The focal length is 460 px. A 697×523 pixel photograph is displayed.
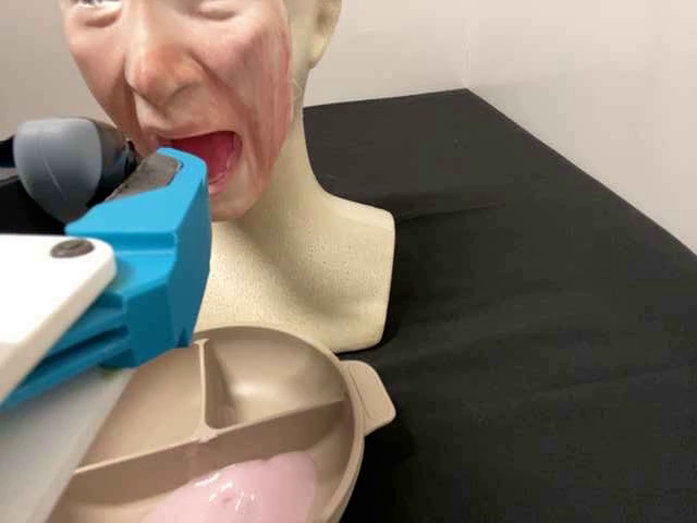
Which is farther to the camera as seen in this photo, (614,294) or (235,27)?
(614,294)

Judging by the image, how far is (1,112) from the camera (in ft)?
2.84

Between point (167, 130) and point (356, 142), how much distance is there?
513 millimetres

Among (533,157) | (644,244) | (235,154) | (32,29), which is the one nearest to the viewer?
(235,154)

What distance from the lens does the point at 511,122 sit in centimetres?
70.6

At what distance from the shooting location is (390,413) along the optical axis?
255 millimetres

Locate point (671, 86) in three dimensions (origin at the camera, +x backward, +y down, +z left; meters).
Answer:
(-0.411, -0.146, -0.273)

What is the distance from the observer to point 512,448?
275mm

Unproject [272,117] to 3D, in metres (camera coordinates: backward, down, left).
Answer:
(-0.253, -0.075, 0.045)

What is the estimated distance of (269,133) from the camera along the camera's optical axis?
0.26 m

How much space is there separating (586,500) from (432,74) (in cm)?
80.4

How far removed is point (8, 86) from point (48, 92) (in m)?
0.07

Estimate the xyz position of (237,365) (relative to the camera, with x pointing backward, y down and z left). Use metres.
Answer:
(-0.315, 0.074, 0.079)

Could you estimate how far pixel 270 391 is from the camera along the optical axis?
306 millimetres

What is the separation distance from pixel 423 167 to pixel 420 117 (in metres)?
0.20

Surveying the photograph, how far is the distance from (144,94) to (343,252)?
7.18 inches

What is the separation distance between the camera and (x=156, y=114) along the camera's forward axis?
0.733 feet

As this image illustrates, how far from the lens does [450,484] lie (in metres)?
0.26

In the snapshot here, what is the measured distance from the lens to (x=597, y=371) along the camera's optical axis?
0.31m

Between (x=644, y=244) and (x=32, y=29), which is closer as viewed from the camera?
(x=644, y=244)

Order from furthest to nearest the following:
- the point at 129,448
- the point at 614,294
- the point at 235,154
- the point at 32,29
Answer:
the point at 32,29 > the point at 614,294 > the point at 129,448 > the point at 235,154

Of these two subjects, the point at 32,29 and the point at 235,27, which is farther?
the point at 32,29

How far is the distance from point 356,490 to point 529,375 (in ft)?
0.45
